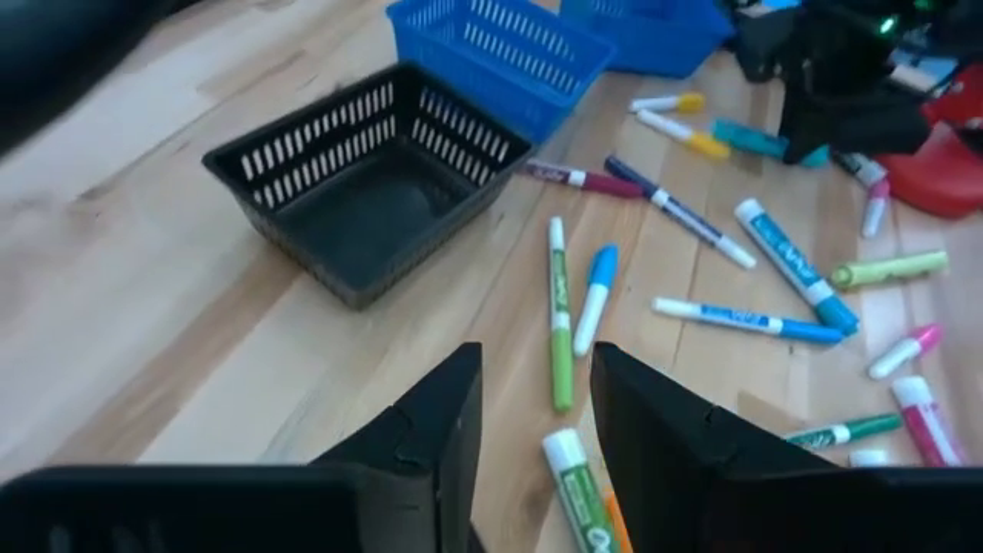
Q1. Relative to the gripper in the camera image, which side does the light blue marker at (753, 321) leave unoccupied, right or left?
(A) left (B) right
A1. A

Q2. If I drag the light-blue marker at (834, 314) straight away from the green marker at (558, 252), which way does it move in the image, left or right?
(A) left (B) right
A2. B

Q3. Which image half, left or right, should the arm drop a lid in so it is on the other side from the pink marker at (940, 450)?
(A) left (B) right
A3. A

Q4. If the camera turned away from the pink marker at (940, 450) by mistake, from which edge of the view would the pink marker at (940, 450) leave, right or left?
(A) left (B) right
A4. B

Q5. If motion from the light blue marker at (753, 321)'s position to the green marker at (558, 252)'s position continued one more equal step, would it end up to the left or right of the green marker at (558, 252)?
(A) left (B) right
A5. A

